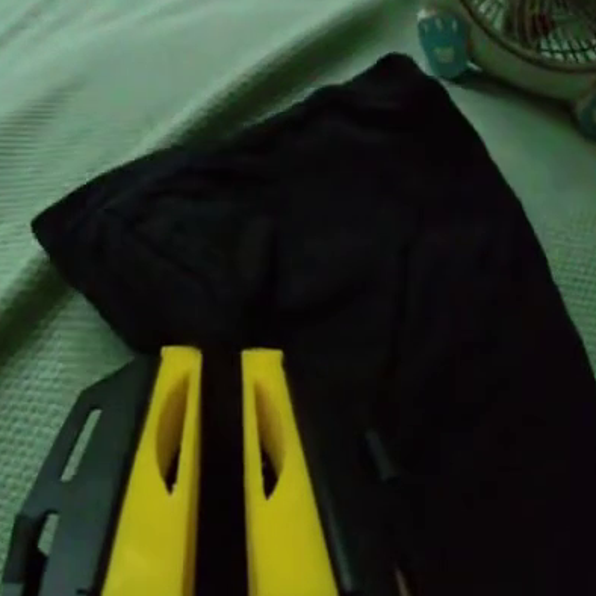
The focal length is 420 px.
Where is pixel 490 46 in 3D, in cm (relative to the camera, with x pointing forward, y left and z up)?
(41.3, -21.7, 28.2)

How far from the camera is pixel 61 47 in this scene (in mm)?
430

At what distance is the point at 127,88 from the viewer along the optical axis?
0.38 metres

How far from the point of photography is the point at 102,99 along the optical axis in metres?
0.37

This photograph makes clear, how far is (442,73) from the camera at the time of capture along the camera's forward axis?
444 millimetres

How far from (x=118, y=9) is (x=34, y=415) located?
21.26 inches

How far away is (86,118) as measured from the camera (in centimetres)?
35.8

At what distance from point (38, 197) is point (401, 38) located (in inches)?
16.99

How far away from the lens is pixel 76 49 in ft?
1.39

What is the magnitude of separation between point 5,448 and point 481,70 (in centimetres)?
60.6

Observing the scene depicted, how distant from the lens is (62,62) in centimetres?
40.5

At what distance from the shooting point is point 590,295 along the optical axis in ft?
1.07

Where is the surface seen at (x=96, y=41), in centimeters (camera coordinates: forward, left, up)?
(42.9, 22.7, 31.7)

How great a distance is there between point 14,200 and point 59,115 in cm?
10.5

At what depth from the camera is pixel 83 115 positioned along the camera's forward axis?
0.36 m

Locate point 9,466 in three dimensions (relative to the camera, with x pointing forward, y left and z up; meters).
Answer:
(0.217, 0.185, -0.104)
